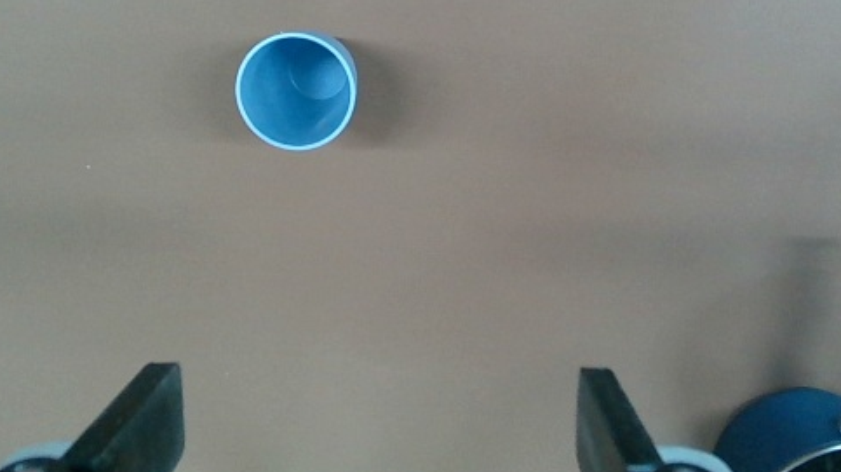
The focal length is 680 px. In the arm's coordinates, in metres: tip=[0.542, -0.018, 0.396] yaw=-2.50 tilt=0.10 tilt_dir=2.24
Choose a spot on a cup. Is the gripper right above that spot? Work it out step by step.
Cup: at (296, 79)
Where the gripper would land: (411, 108)
Gap right in the picture ≈ -0.092 m
Gap up in the picture ≈ 0.026 m
Picture right, in the arm's axes = (cos(yaw), sin(yaw)) = (cos(-2.50), sin(-2.50)) = (-0.801, -0.598)
Picture up, in the arm's axes = (-sin(yaw), cos(yaw)) = (0.598, -0.801)
Move = gap right * picture right + gap up * picture up = -0.092 * (-0.801, -0.598) + 0.026 * (0.598, -0.801) = (0.089, 0.034) m
Goal = tip + move = (0.542, -0.018) + (0.089, 0.034) = (0.631, 0.016) m
Distance to move = sqrt(0.089^2 + 0.034^2) = 0.095 m
Lined up (within 0.02 m)? 0.095 >= 0.02, so no
